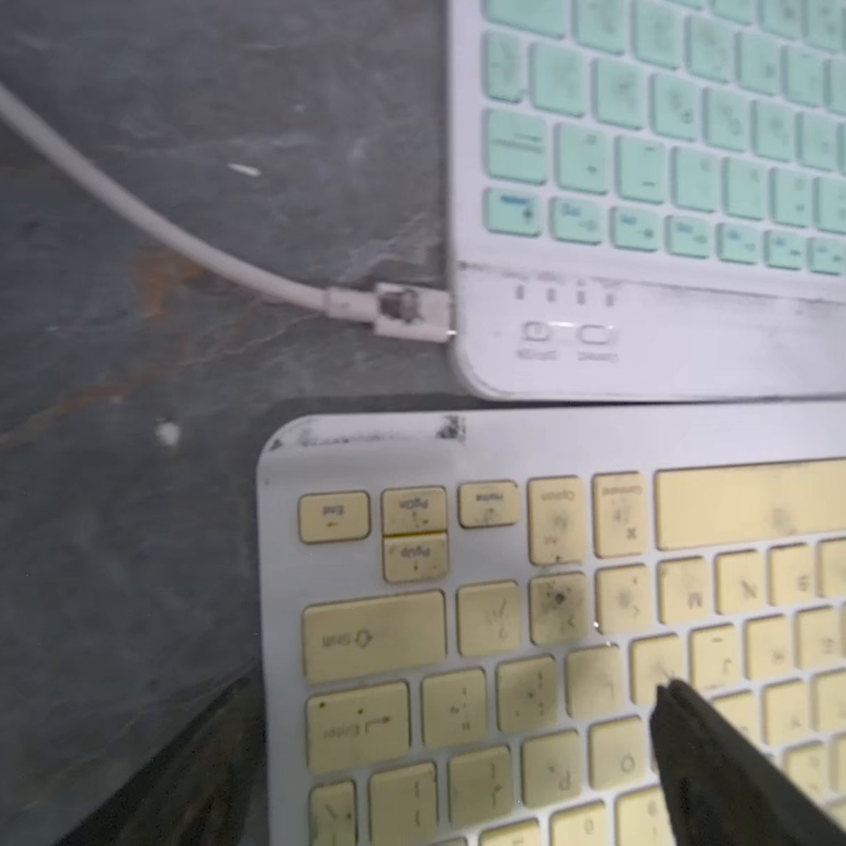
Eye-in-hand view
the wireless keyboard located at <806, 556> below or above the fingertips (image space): above
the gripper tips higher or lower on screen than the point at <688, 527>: lower
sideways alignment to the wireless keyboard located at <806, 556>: right: 97 millimetres
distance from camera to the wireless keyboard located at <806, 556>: 133 millimetres
